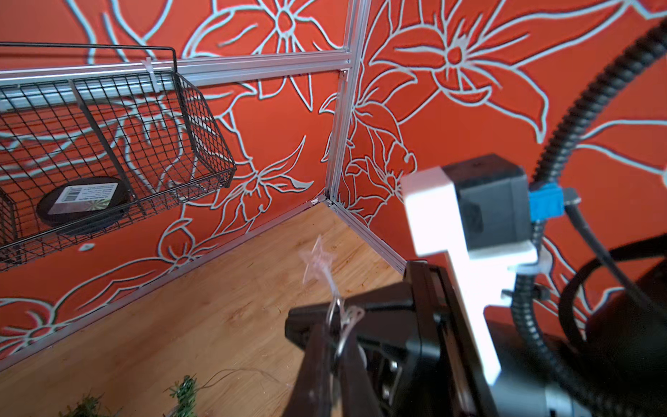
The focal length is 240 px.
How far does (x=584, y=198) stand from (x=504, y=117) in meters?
0.171

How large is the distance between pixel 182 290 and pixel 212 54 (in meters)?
0.440

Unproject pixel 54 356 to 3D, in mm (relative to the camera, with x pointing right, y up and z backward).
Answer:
(-473, -234, -422)

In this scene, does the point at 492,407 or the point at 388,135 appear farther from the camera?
the point at 388,135

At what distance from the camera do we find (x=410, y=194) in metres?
0.107

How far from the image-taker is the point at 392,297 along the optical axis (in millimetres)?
155

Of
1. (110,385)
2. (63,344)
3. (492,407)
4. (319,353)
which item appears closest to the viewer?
(319,353)

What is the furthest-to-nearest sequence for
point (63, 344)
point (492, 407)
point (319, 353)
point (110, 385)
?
point (63, 344) > point (110, 385) > point (492, 407) > point (319, 353)

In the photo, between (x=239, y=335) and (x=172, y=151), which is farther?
(x=239, y=335)

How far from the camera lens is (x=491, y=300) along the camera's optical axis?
12.7 centimetres

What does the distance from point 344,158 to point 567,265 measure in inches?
21.72

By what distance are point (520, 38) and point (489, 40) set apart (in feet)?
0.141

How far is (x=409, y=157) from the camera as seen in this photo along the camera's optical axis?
22.62 inches

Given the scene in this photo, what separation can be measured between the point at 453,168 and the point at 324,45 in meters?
0.517

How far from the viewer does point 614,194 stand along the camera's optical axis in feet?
1.140

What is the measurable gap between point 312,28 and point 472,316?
0.545 m

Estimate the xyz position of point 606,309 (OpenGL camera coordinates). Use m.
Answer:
(0.137, -0.047, -0.120)

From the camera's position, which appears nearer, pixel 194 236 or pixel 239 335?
pixel 239 335

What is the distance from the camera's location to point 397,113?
1.818 feet

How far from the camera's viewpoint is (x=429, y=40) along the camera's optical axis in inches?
17.61

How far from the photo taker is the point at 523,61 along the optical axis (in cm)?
36.2

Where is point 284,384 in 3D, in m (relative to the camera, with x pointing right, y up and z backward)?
(-0.087, -0.292, -0.436)

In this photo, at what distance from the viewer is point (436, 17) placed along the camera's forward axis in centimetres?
42.4
